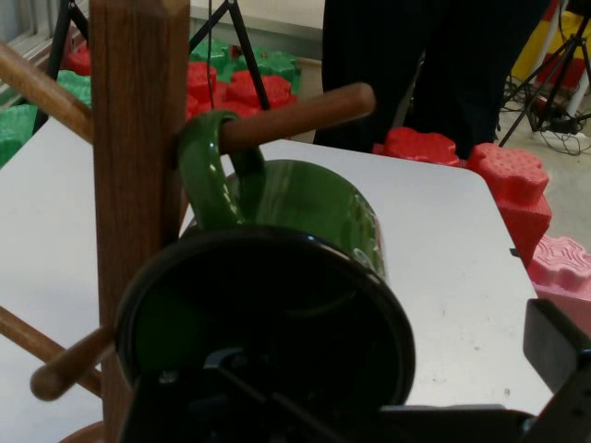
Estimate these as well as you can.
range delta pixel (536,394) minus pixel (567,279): -542 mm.
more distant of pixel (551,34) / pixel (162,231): Pixel (551,34).
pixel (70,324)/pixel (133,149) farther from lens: Pixel (70,324).
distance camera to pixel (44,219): 580 mm.
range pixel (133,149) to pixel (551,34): 3166 mm.
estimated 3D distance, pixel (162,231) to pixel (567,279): 999 mm.
